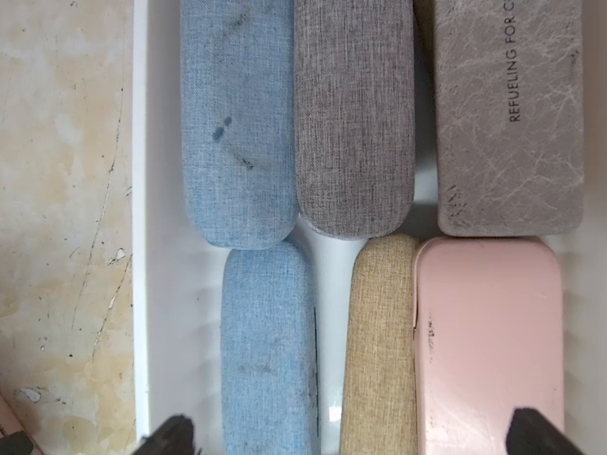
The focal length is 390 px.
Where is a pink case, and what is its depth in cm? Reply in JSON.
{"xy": [486, 285], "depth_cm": 20.0}
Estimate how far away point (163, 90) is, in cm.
21.8
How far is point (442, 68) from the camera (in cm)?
19.7
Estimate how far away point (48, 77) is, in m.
0.291
